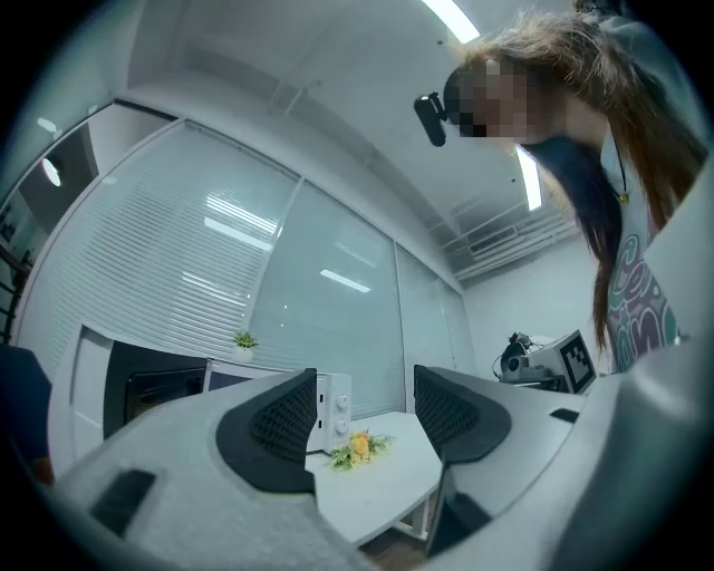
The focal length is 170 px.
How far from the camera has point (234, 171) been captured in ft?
2.553

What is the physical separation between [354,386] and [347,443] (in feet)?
1.557

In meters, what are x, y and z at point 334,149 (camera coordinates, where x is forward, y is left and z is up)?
(1.645, 0.339, 1.595)

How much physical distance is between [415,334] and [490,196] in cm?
252.8

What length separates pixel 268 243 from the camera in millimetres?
812

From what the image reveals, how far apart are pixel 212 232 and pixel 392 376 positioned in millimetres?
1351

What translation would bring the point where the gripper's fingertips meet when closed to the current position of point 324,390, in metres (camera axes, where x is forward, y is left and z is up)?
(0.347, 0.126, -0.264)

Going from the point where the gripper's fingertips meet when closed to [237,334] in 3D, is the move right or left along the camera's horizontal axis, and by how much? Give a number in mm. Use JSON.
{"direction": "left", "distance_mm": 518}

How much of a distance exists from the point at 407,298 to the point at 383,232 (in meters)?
0.711

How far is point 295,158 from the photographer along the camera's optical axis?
114.9 centimetres

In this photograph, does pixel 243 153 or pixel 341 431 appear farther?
pixel 243 153

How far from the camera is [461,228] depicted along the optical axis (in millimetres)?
2766

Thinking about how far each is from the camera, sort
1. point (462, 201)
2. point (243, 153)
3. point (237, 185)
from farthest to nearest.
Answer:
point (462, 201), point (243, 153), point (237, 185)

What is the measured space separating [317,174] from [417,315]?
1591 millimetres

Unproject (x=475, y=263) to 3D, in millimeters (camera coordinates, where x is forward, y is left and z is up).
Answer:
(2865, -2147, 430)

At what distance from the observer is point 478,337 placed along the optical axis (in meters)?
2.676

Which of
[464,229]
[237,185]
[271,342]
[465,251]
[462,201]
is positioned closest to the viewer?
[271,342]

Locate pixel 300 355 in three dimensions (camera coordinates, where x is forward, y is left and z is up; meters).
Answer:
(0.739, 0.295, -0.327)

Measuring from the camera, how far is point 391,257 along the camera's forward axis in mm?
1632

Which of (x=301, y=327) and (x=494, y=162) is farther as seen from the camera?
(x=494, y=162)

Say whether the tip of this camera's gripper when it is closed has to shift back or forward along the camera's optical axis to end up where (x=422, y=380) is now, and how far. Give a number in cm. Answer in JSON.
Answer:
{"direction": "back", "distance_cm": 2.7}

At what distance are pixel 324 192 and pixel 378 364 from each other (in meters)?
1.379

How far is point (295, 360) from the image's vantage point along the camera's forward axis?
2.333 feet

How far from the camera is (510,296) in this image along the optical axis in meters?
2.535

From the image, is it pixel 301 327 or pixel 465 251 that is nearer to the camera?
pixel 301 327

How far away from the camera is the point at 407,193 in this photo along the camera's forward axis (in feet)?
7.813

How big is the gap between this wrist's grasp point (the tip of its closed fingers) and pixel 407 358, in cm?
132.0
